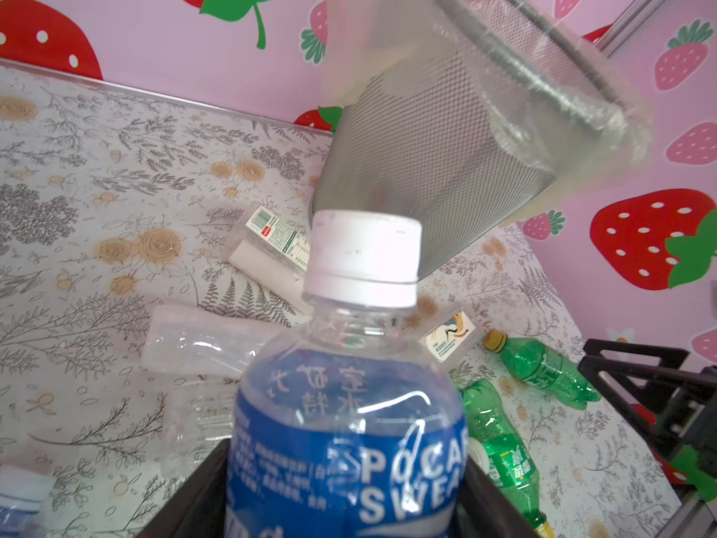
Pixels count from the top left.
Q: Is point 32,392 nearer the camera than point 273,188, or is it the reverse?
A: Point 32,392.
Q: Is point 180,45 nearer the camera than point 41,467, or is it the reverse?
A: Point 41,467.
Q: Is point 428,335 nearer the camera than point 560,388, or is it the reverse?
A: Point 428,335.
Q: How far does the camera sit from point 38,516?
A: 191 mm.
